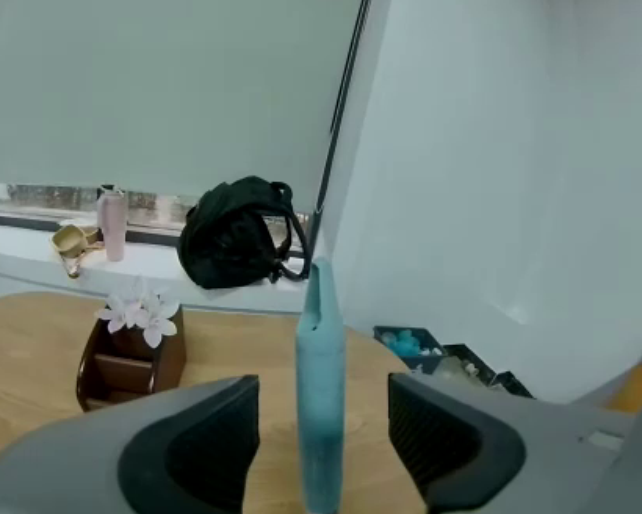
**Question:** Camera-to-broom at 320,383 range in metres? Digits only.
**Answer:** 0.076

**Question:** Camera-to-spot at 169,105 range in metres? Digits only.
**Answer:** 0.692

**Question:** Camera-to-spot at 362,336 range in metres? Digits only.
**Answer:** 0.541

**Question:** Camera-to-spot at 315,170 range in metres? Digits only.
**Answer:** 0.936

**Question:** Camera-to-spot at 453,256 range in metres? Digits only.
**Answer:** 0.959

